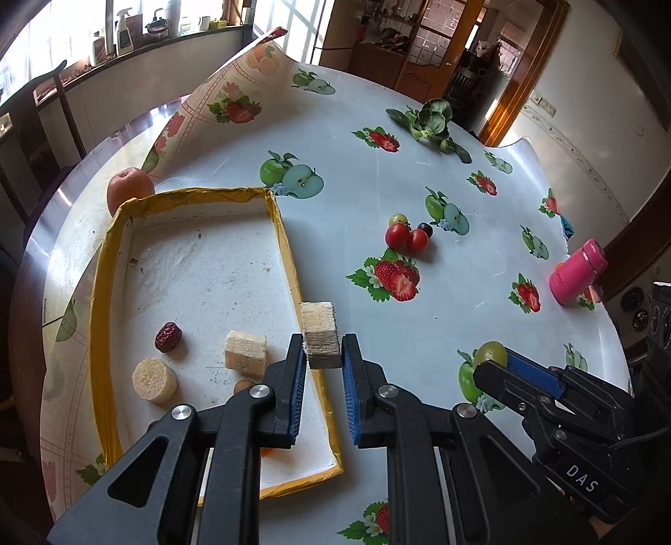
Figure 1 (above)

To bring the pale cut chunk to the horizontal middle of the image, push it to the right.
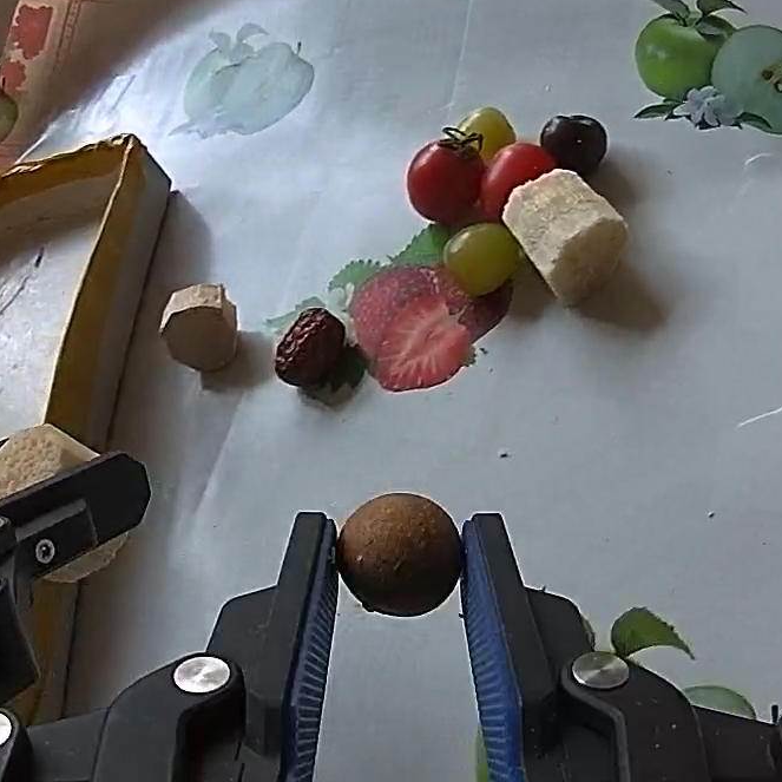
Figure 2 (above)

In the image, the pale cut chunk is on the right.
